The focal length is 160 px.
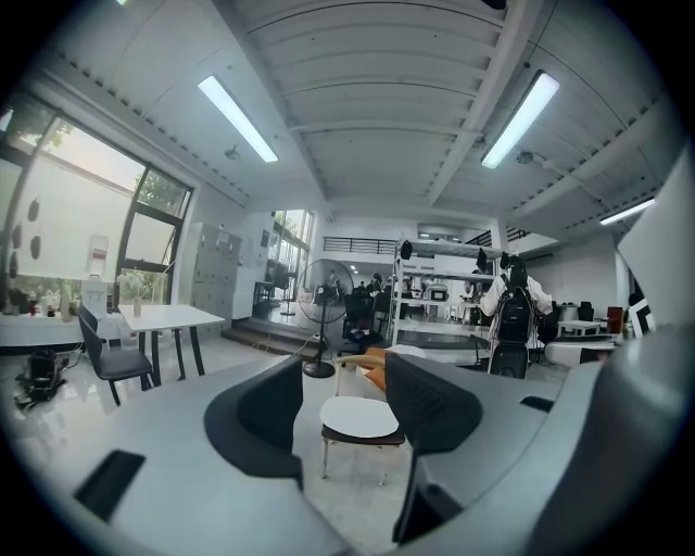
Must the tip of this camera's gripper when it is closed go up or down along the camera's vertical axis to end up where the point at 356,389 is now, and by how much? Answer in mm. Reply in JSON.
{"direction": "down", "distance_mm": 1266}

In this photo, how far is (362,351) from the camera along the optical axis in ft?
8.132

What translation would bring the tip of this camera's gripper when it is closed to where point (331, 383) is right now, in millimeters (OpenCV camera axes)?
(-150, 1250, 1609)

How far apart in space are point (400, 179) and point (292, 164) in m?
1.787

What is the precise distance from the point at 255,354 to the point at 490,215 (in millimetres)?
4929

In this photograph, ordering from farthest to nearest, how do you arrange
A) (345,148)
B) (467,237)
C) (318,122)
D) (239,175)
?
(467,237) > (239,175) > (345,148) > (318,122)

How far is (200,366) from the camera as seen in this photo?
3.388 feet

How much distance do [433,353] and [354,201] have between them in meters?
3.099

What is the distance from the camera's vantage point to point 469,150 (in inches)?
60.85

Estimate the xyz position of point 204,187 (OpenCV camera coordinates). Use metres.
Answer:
(-2.561, -1.578, 2.296)

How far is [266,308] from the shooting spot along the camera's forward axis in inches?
157.97

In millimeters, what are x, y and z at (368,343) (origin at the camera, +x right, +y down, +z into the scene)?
(356, 1021, 2252)

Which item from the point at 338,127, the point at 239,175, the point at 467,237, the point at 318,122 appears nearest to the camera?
the point at 318,122

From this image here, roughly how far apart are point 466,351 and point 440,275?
1550mm

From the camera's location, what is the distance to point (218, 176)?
7.988 ft

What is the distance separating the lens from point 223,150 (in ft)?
6.041

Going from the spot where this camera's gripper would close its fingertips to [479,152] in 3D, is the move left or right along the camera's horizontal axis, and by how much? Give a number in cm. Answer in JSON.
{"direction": "right", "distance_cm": 178.3}

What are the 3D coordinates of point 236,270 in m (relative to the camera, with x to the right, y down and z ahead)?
(-2.115, -0.037, 2.916)

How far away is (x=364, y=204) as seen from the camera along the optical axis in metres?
3.024

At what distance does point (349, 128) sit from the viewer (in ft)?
5.256

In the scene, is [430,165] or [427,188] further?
[427,188]

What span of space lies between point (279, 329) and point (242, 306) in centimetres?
95.1

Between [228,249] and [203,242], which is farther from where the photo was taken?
[228,249]

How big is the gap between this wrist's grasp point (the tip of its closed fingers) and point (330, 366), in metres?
2.365

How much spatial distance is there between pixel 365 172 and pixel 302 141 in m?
1.091

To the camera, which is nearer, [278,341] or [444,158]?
[444,158]

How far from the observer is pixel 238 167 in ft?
7.559
